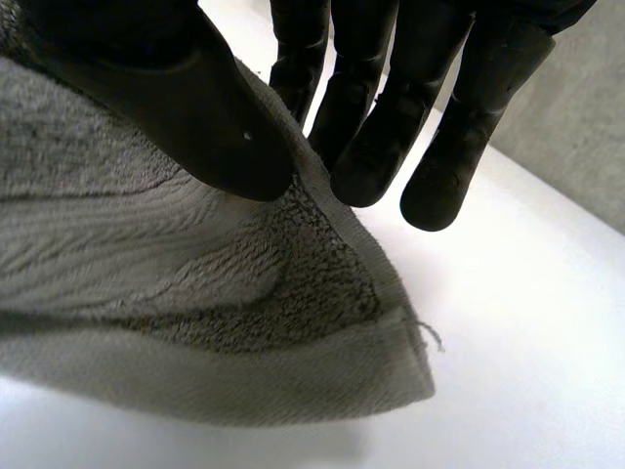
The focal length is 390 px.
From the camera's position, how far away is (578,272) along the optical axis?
300 millimetres

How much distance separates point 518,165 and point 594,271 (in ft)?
0.80

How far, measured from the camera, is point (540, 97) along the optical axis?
0.50 meters

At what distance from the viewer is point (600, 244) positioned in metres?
0.39

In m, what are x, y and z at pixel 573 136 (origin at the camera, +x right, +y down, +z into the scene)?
(0.334, -0.120, 0.481)

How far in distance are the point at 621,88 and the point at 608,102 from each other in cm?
1.7

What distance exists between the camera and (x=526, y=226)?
0.34 metres

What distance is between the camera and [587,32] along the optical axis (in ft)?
1.49

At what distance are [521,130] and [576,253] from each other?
0.25 metres

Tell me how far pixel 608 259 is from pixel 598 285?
0.09m

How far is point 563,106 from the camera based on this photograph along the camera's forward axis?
1.581ft

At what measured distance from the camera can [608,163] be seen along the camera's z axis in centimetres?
46.1

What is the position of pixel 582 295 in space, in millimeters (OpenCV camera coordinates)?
(192, 45, 268)

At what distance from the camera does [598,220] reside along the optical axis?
17.94 inches

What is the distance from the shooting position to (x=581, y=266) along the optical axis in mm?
312

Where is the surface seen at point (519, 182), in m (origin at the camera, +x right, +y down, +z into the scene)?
(0.250, -0.058, 0.455)
